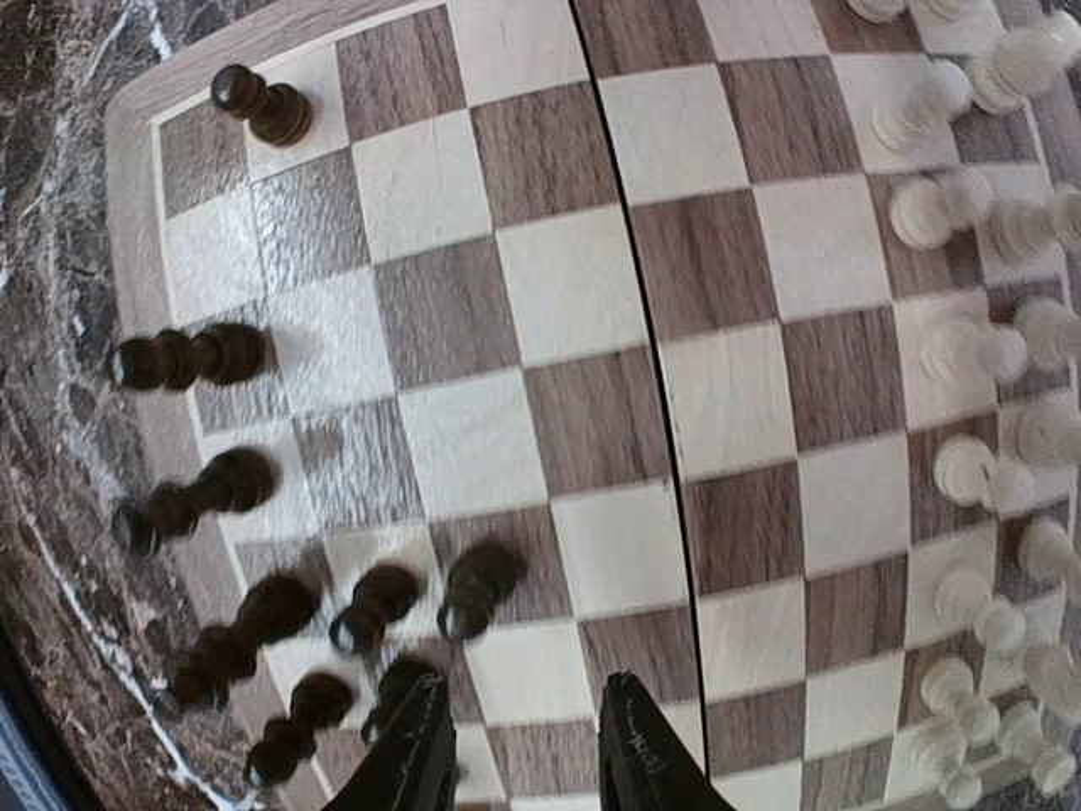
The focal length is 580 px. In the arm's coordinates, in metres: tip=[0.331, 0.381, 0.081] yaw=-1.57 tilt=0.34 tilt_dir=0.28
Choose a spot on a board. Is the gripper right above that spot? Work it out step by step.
Board: at (571, 271)
Where the gripper would land: (544, 604)
Error right in the picture ≈ 0.006 m
Error up in the picture ≈ 0.077 m
Picture right, in the arm's axes = (cos(yaw), sin(yaw)) = (cos(-1.57), sin(-1.57)) = (0.001, -1.000)
Picture up, in the arm's axes = (-sin(yaw), cos(yaw)) = (1.000, 0.001)
Move = error right * picture right + error up * picture up = 0.006 * (0.001, -1.000) + 0.077 * (1.000, 0.001) = (0.077, -0.006) m
Target = tip + move = (0.331, 0.381) + (0.077, -0.006) = (0.408, 0.375) m
Distance to move = sqrt(0.077^2 + (-0.006)^2) = 0.077 m
Lined up (within 0.02 m)? 0.077 >= 0.02, so no
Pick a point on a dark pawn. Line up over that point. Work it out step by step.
Dark pawn: at (276, 110)
Where the gripper would land: (544, 604)
Error right in the picture ≈ -0.060 m
Error up in the picture ≈ 0.118 m
Picture right, in the arm's axes = (cos(yaw), sin(yaw)) = (cos(-1.57), sin(-1.57)) = (0.001, -1.000)
Picture up, in the arm's axes = (-sin(yaw), cos(yaw)) = (1.000, 0.001)
Move = error right * picture right + error up * picture up = -0.060 * (0.001, -1.000) + 0.118 * (1.000, 0.001) = (0.118, 0.060) m
Target = tip + move = (0.331, 0.381) + (0.118, 0.060) = (0.449, 0.441) m
Distance to move = sqrt(0.118^2 + 0.060^2) = 0.132 m
Lined up before moving (within 0.02 m)? 0.132 >= 0.02, so no
